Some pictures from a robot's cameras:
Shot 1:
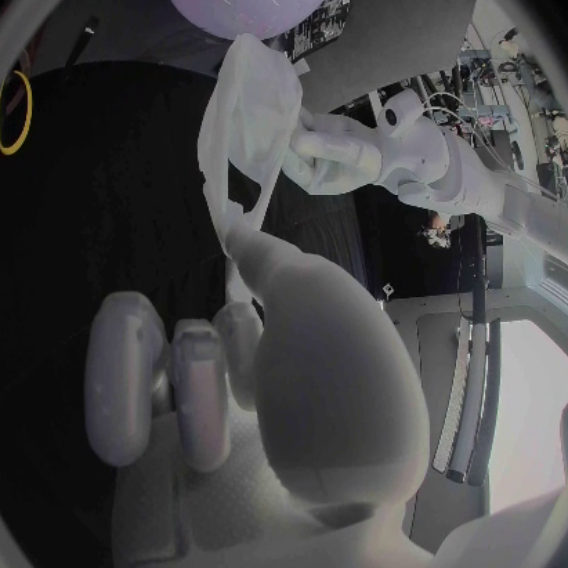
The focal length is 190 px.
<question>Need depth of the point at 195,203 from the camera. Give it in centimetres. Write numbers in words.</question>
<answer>fifty-seven centimetres</answer>
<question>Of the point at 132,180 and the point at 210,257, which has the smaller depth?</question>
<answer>the point at 132,180</answer>
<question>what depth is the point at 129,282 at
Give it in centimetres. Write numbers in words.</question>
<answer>thirty-nine centimetres</answer>
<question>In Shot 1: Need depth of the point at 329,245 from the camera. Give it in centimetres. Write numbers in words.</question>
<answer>one hundred fifty-one centimetres</answer>
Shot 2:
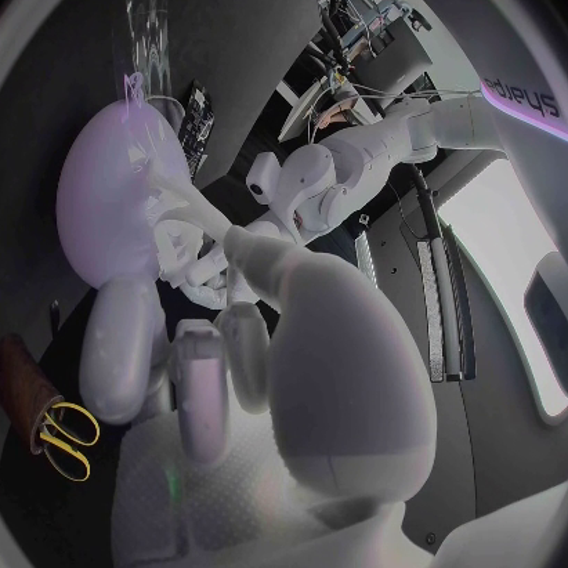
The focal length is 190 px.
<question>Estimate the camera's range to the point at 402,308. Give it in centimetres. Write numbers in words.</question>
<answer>one hundred sixty-five centimetres</answer>
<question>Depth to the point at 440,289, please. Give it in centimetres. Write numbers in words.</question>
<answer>forty-six centimetres</answer>
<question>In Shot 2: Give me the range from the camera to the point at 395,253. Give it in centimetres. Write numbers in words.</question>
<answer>two hundred seven centimetres</answer>
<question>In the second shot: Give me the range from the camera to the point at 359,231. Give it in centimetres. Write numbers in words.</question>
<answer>two hundred eighty-two centimetres</answer>
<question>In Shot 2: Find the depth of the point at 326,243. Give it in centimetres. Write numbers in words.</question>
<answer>one hundred ninety-six centimetres</answer>
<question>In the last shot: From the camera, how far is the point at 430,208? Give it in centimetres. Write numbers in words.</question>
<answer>fifty-two centimetres</answer>
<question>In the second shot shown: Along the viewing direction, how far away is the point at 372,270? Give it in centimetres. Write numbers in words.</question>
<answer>two hundred twenty-five centimetres</answer>
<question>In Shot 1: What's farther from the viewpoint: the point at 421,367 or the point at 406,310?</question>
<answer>the point at 406,310</answer>
